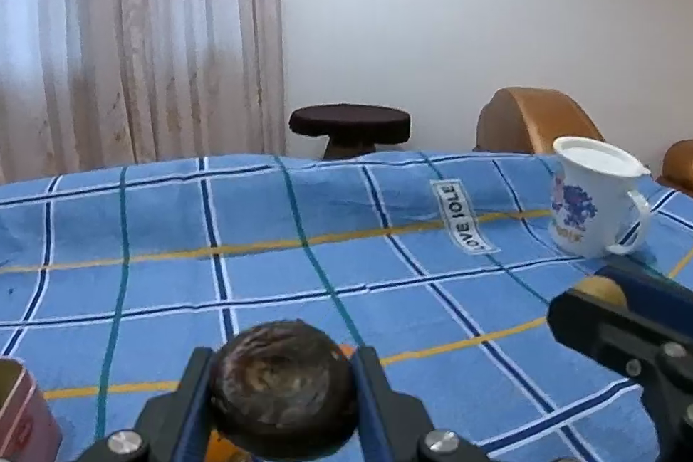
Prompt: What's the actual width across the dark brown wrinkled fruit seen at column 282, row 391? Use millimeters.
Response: 35 millimeters

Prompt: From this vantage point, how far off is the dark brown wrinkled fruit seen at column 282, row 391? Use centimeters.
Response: 9.9 centimeters

